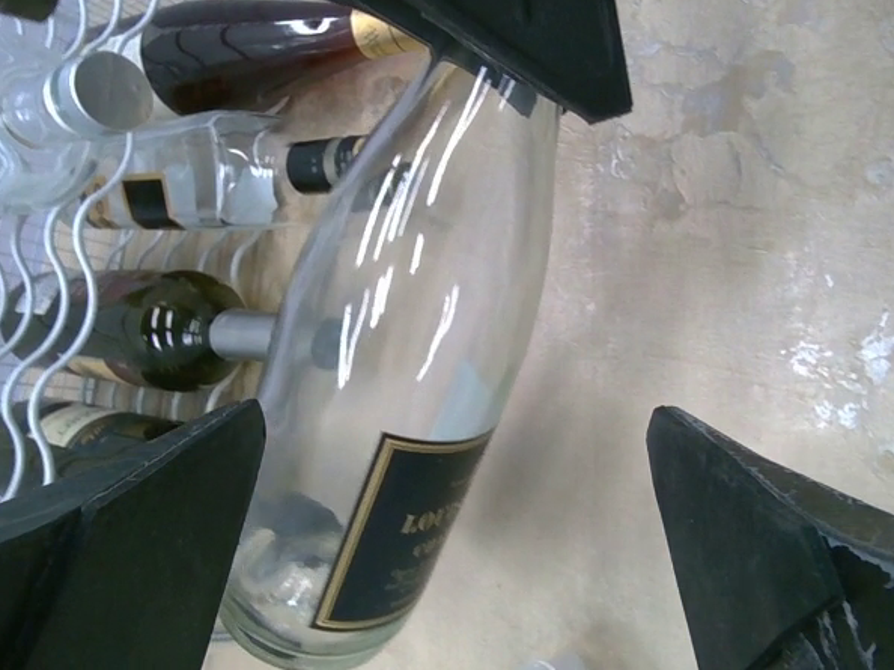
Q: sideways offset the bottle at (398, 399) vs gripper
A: left: 18 mm
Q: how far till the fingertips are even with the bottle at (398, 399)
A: about 24 mm
